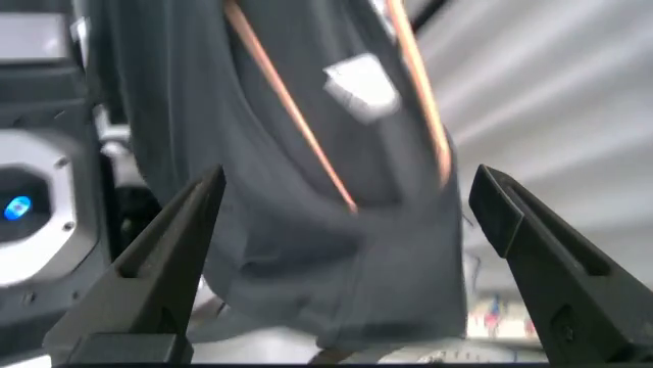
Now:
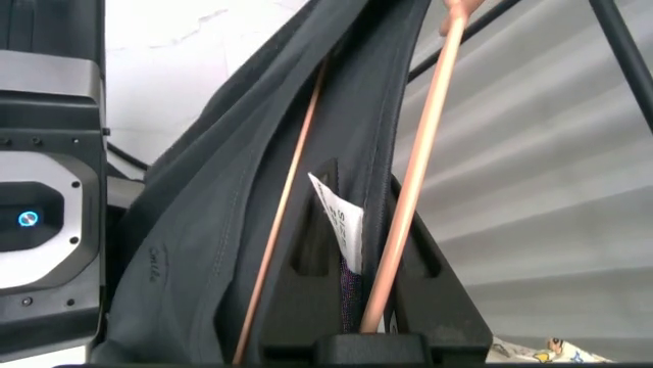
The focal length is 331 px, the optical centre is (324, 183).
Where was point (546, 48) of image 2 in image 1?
out of view
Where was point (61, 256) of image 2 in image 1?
[57, 245]
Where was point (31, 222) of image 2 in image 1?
[23, 208]
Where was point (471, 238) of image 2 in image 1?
[532, 184]
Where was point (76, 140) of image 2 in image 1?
[60, 113]
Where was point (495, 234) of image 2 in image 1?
[561, 177]
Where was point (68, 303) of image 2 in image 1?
[74, 295]
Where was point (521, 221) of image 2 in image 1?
[595, 159]
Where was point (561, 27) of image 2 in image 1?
out of view
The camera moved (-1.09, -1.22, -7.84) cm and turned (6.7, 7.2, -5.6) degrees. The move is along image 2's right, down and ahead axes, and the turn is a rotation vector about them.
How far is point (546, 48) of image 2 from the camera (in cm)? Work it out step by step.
Same point in image 1: out of view, so can't triangulate
Depth by eye: about 108.7 cm
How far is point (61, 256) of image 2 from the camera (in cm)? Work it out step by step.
Same point in image 1: (57, 245)
Lens distortion: small
Without the rotation = (57, 245) rotated by (-6.7, -7.2, 5.6) degrees = (-37, 264)
Disparity in x = -37 - 61 = -98 px
Pixels from centre = -37 - 324 = -361 px
Depth = (focal length * move right - pixels from centre * move ahead) / disparity = (331 * (-1.09) - (-361) * (-7.84)) / (-98) = (-360.79 - 2830.24) / (-98) = -3191.03 / (-98) = 32.6 cm
